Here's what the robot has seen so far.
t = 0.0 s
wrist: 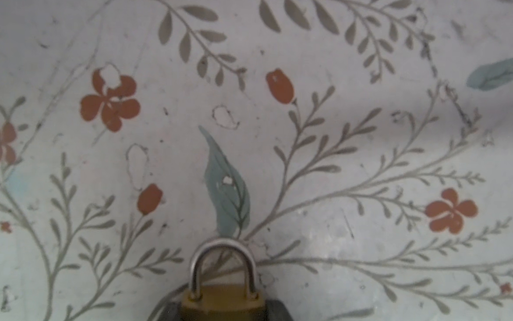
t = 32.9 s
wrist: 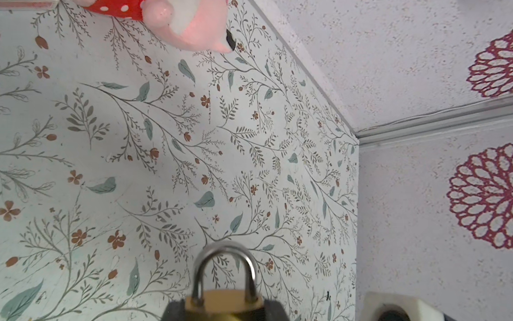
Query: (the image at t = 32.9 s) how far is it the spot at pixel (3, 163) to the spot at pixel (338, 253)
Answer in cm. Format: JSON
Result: {"value_cm": 57.7}
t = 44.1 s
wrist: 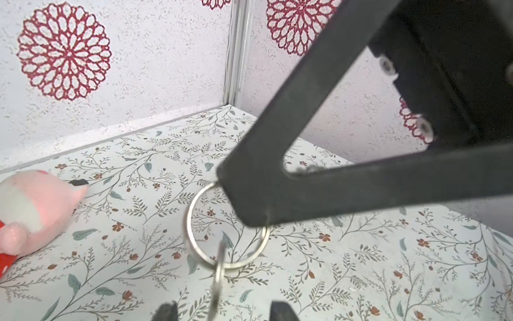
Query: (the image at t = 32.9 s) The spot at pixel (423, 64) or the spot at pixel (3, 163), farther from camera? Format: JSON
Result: {"value": "spot at pixel (423, 64)"}
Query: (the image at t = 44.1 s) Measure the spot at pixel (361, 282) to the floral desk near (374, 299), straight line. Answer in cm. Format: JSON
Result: {"value_cm": 2.5}
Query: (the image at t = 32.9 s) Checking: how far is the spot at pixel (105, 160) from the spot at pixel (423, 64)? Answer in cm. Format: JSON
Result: {"value_cm": 64.3}
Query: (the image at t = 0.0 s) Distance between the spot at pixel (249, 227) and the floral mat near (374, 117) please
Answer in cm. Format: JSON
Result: {"value_cm": 4.7}
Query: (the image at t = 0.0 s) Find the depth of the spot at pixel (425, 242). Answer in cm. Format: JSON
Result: {"value_cm": 9.8}
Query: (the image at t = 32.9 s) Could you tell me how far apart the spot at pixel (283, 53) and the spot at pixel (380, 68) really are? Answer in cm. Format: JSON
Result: {"value_cm": 23.7}
